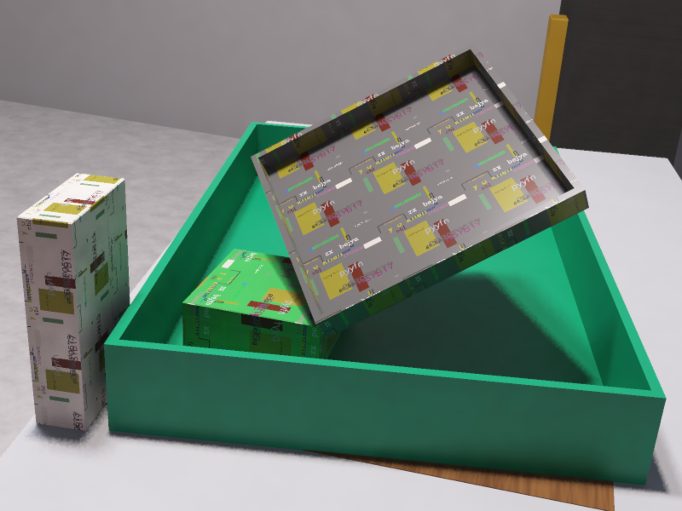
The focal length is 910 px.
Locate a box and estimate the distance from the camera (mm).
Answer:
(253, 309), 766 mm

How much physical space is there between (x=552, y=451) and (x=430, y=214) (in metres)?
0.229

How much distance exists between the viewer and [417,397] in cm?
64.9

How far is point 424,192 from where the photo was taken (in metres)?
0.796

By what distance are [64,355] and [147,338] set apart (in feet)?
0.312

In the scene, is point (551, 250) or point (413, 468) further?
point (551, 250)

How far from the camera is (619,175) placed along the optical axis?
4.356ft

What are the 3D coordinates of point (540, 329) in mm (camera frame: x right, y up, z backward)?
(191, -71, -868)

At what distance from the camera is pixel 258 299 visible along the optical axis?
78.4cm

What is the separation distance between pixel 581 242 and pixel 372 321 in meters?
0.235

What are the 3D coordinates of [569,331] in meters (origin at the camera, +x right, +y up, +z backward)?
(0.218, -0.073, -0.866)

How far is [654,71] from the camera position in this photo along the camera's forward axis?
2234mm

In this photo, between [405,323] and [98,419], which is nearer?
[98,419]

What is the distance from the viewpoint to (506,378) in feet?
2.110

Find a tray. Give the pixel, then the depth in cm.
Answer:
(412, 188), 80.4 cm

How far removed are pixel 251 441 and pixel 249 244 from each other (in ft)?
1.214

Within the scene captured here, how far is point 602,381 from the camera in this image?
0.785 meters

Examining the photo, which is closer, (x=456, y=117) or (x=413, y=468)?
(x=413, y=468)

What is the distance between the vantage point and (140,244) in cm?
264.7
